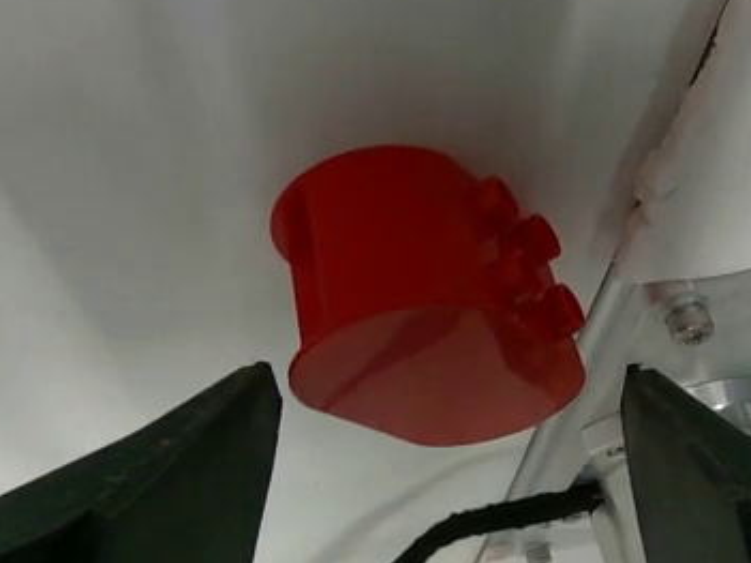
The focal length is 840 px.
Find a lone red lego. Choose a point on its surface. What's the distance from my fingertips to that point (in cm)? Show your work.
Where the fingertips would meet: pixel (447, 381), depth: about 14.9 cm
Lone red lego: pixel (414, 287), depth: about 12.3 cm
Ahead = object depth - fingertip depth = 12.3 - 14.9 = -2.6 cm
Right of the fingertips: about -0.4 cm
Down from the fingertips: about -1.7 cm
Distance = sqrt(ahead^2 + right^2 + down^2) = sqrt((-2.6)^2 + (-0.4)^2 + (-1.7)^2) = 3.1 cm
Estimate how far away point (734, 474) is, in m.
0.091
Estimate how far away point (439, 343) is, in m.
0.132
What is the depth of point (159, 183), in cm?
13.5
